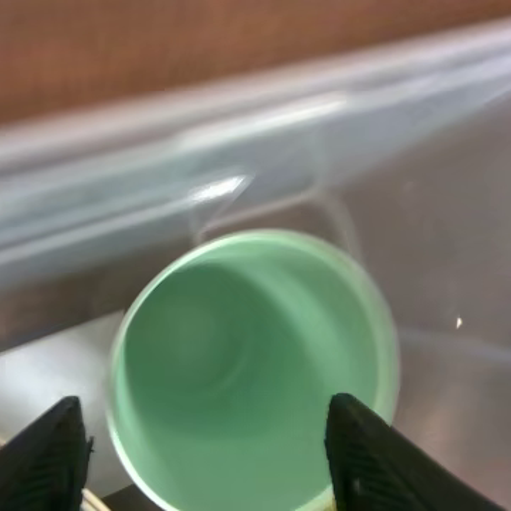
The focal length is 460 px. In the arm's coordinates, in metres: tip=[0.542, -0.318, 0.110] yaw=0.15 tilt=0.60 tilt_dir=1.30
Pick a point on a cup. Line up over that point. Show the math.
Cup: at (233, 391)
Spot straight below the gripper: (140, 354)
Error right in the image ≈ 0.041 m
Error up in the image ≈ -0.015 m
Image right, in the arm's axes = (cos(yaw), sin(yaw)) = (cos(0.15), sin(0.15)) = (0.989, 0.149)
Image up, in the arm's axes = (-sin(yaw), cos(yaw)) = (-0.149, 0.989)
Move = error right * image right + error up * image up = 0.041 * (0.989, 0.149) + (-0.015) * (-0.149, 0.989) = (0.043, -0.009) m
Goal = tip + move = (0.542, -0.318) + (0.043, -0.009) = (0.585, -0.327) m
Distance to move = sqrt(0.043^2 + (-0.009)^2) = 0.044 m
Lined up already (within 0.02 m)? 0.044 >= 0.02, so no
